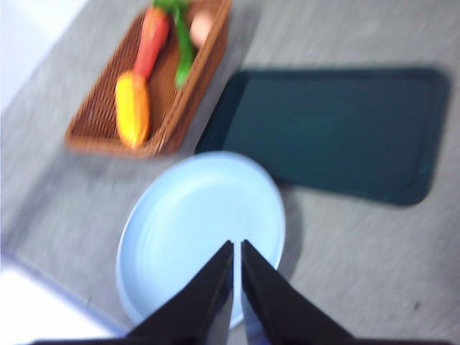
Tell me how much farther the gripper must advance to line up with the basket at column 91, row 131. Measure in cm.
Approx. 38.2 cm.
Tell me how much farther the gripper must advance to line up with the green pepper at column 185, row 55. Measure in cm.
Approx. 40.6 cm.
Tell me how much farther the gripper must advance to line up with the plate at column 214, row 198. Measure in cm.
Approx. 24.3 cm.
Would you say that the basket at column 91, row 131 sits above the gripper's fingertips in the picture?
Yes.
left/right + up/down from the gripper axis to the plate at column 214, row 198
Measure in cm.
The in-plane displacement from the gripper axis to the plate at column 214, row 198 amounts to 2.6 cm to the left and 9.7 cm down.
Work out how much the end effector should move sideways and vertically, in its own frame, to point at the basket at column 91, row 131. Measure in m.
Move the gripper 0.220 m to the left and 0.050 m down.
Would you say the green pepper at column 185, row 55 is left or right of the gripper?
Should be left.
